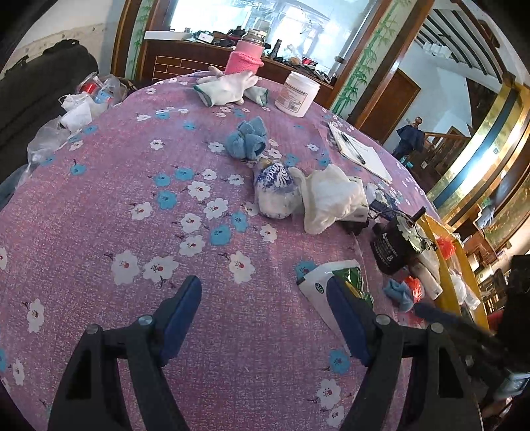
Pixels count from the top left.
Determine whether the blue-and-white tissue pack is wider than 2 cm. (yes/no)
Yes.
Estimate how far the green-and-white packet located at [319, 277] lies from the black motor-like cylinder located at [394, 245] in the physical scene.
11.2 cm.
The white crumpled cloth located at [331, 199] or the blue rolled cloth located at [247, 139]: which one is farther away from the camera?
The blue rolled cloth.
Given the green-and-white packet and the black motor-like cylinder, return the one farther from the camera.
The black motor-like cylinder.
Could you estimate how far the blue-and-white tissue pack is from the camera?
19.8 cm.
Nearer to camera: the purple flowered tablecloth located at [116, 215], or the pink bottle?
The purple flowered tablecloth.
